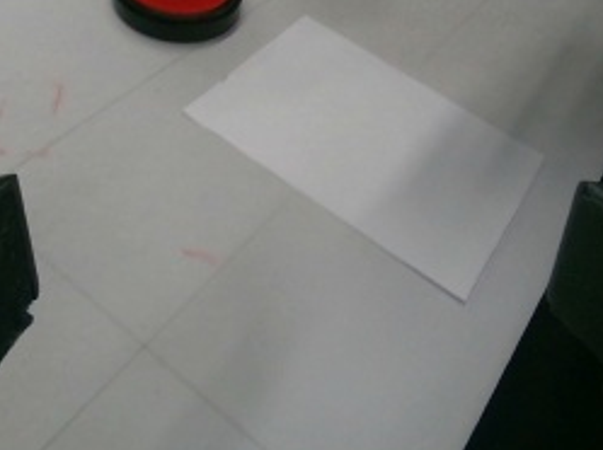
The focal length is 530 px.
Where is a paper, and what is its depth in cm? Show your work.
Position in the image: (371, 143)
Endpoints: (250, 61), (502, 228)
Size in the image = sqrt((502 - 250)^2 + (228 - 61)^2) = 302 px
Actual size: about 14.6 cm
Depth = focal length * actual size / size in the image = 530 * 14.6 / 302 = 25.6 cm
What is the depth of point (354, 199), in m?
0.23
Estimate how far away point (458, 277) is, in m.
0.22
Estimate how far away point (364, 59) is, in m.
0.28
